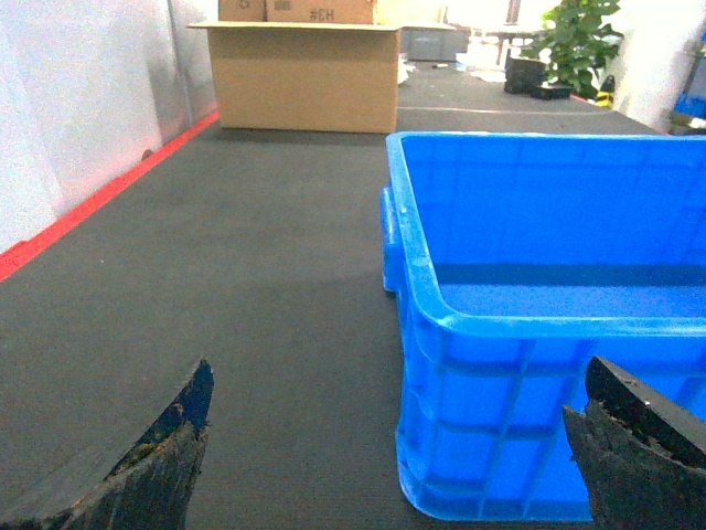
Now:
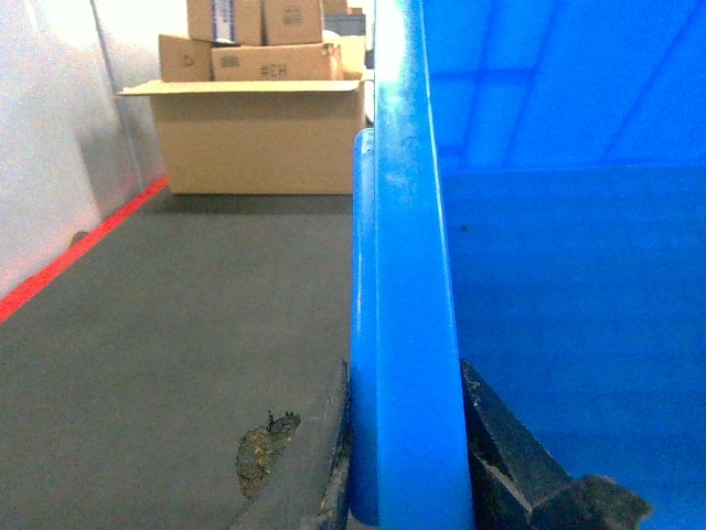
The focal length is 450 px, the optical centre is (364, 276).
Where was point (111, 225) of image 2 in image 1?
[176, 146]
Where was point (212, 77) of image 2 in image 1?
[265, 19]
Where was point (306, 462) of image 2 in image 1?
on the gripper
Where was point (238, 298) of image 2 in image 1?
[301, 194]
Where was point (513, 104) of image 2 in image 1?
out of view
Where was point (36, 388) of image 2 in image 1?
[154, 238]
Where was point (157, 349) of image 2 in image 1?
[243, 220]
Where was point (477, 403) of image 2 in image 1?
on the gripper
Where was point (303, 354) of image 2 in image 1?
[365, 226]
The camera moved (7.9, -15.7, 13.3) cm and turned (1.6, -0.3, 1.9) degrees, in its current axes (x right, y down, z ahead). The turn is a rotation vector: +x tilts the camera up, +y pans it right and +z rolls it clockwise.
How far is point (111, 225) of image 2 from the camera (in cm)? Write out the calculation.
In image 1: (176, 146)
Lens distortion: small
With the camera's turn undone = (176, 146) rotated by (-1.6, 0.3, -1.9) degrees = (176, 166)
Parallax in x = 176 − 111 = 65 px
Pixels from centre = 176 − 364 = -188 px
Depth = (focal length × move right − pixels from centre × move ahead) / parallax = (450 × 7.9 − (-188) × 13.3) / 65 = (3555 − (-2500.4)) / 65 = 6055.4 / 65 = 93.2 cm
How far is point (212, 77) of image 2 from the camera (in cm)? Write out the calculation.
In image 1: (265, 19)
Lens distortion: small
With the camera's turn undone = (265, 19) rotated by (-1.6, 0.3, -1.9) degrees = (261, 39)
Parallax in x = 261 − 212 = 49 px
Pixels from centre = 261 − 364 = -103 px
Depth = (focal length × move right − pixels from centre × move ahead) / parallax = (450 × 7.9 − (-103) × 13.3) / 49 = (3555 − (-1369.9)) / 49 = 4924.9 / 49 = 100.5 cm
